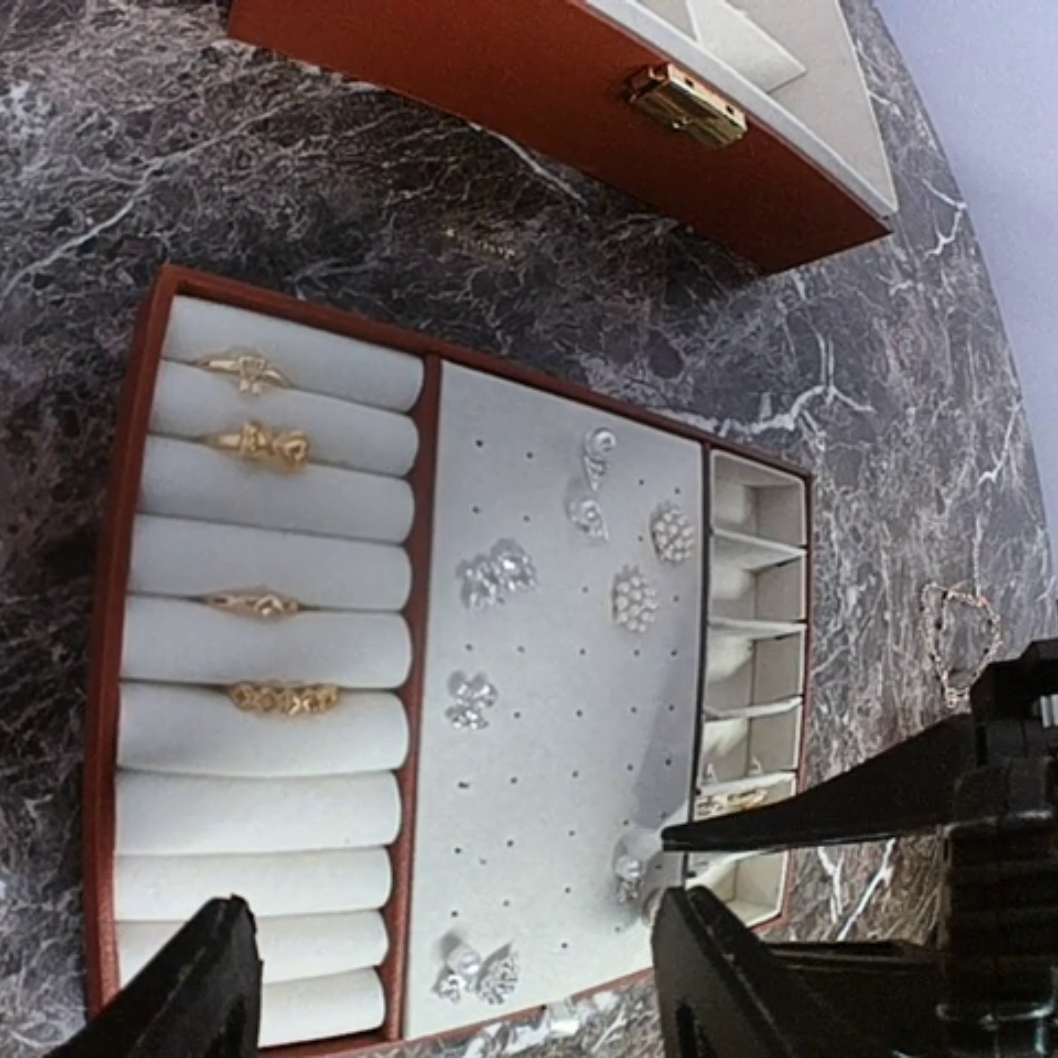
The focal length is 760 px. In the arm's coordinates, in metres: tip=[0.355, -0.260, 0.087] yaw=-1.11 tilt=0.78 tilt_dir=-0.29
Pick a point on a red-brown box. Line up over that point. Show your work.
Red-brown box: at (483, 67)
Where the gripper would land: (311, 846)
Offset right in the image ≈ 0.042 m
Offset up in the image ≈ 0.185 m
Image right, in the arm's axes = (cos(yaw), sin(yaw)) = (cos(-1.11), sin(-1.11)) = (0.445, -0.896)
Image up, in the arm's axes = (-sin(yaw), cos(yaw)) = (0.896, 0.445)
Move = offset right * image right + offset up * image up = 0.042 * (0.445, -0.896) + 0.185 * (0.896, 0.445) = (0.184, 0.045) m
Target = tip + move = (0.355, -0.260) + (0.184, 0.045) = (0.539, -0.215) m
Distance to move = sqrt(0.184^2 + 0.045^2) = 0.189 m
Lined up before the move (within 0.02 m)? 0.189 >= 0.02, so no
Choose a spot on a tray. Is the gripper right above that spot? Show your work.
Tray: at (102, 728)
Where the gripper would land: (311, 846)
Offset right in the image ≈ -0.038 m
Offset up in the image ≈ 0.024 m
Image right, in the arm's axes = (cos(yaw), sin(yaw)) = (cos(-1.11), sin(-1.11)) = (0.445, -0.896)
Image up, in the arm's axes = (-sin(yaw), cos(yaw)) = (0.896, 0.445)
Move = offset right * image right + offset up * image up = -0.038 * (0.445, -0.896) + 0.024 * (0.896, 0.445) = (0.005, 0.045) m
Target = tip + move = (0.355, -0.260) + (0.005, 0.045) = (0.360, -0.215) m
Distance to move = sqrt(0.005^2 + 0.045^2) = 0.045 m
Lined up (within 0.02 m)? 0.045 >= 0.02, so no
